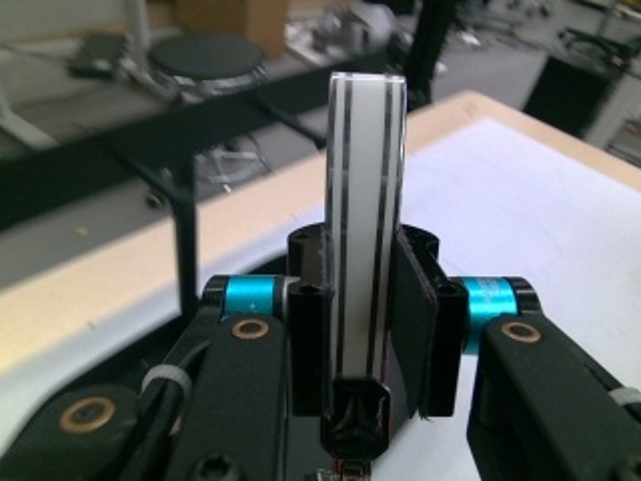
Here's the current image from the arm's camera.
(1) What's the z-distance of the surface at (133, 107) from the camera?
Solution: 1.77 m
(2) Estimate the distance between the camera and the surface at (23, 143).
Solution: 1.43 m
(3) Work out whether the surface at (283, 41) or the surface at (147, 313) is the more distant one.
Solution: the surface at (283, 41)
